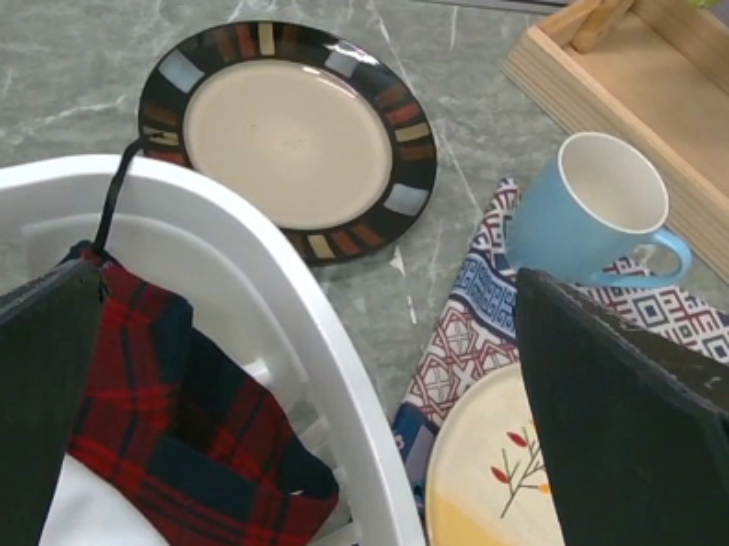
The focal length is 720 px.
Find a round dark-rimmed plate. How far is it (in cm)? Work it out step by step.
Position in the image: (277, 109)
Edges: (175, 48), (420, 212)
Size in pixels = √((420 − 175)² + (212 − 48)²) = 295 px
Real size ≈ 22.3 cm
Distance = focal length × real size / size in pixels = 720 × 22.3 / 295 = 54.4 cm
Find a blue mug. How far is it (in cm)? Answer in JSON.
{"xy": [564, 219], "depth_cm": 48.0}
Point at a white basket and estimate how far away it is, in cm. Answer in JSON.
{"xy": [186, 232], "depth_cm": 33.3}
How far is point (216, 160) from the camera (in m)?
0.519
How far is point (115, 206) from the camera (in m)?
0.323
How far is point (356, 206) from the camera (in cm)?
53.0
